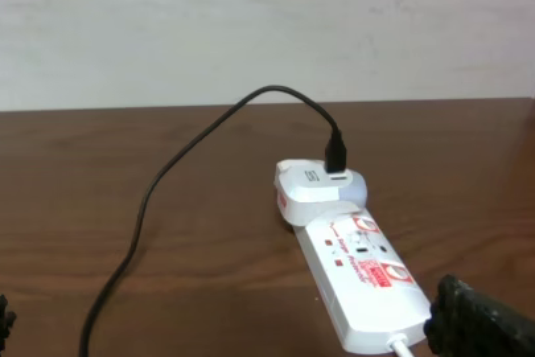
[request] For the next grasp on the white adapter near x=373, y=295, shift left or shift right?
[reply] right
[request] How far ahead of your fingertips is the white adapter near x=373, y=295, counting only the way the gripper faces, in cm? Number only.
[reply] 15.2
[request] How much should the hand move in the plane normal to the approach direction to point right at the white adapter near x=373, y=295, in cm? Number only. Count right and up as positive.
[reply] [11.0, -12.3]
